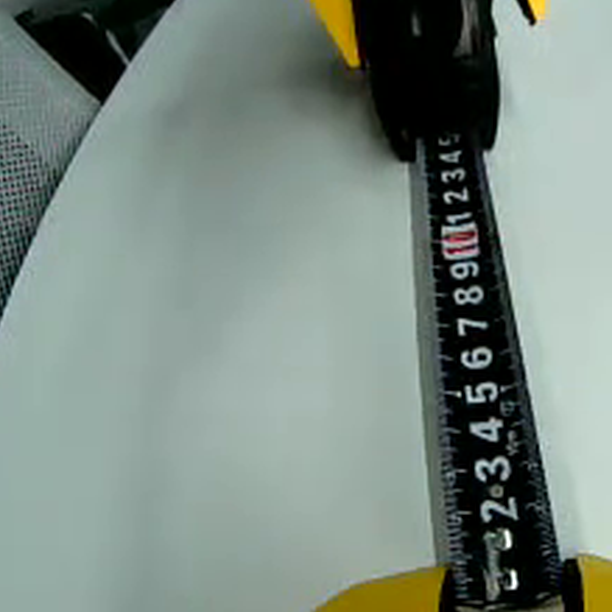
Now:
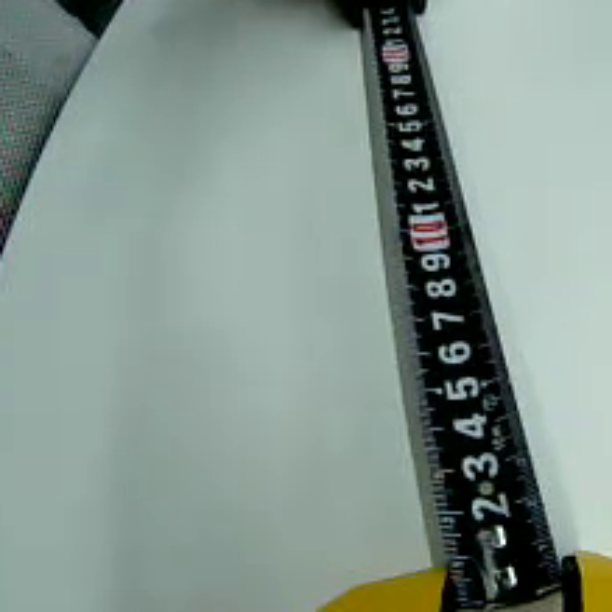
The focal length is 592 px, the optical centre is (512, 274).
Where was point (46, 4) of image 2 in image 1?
[44, 61]
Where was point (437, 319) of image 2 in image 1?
moved
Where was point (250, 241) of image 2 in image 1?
[249, 506]
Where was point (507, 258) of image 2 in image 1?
hidden
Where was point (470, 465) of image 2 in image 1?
moved
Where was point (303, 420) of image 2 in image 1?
out of view
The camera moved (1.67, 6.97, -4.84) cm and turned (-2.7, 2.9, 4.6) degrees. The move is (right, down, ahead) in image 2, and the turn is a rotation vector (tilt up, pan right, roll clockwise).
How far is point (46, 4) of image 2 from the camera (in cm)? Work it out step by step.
Match in image 1: (44, 61)
Lens distortion: too large to triangulate
Depth by eye ≈ 27.2 cm
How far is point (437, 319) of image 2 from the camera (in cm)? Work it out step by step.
Match in image 1: it moved, so can't triangulate
Depth by eye ≈ 15.7 cm
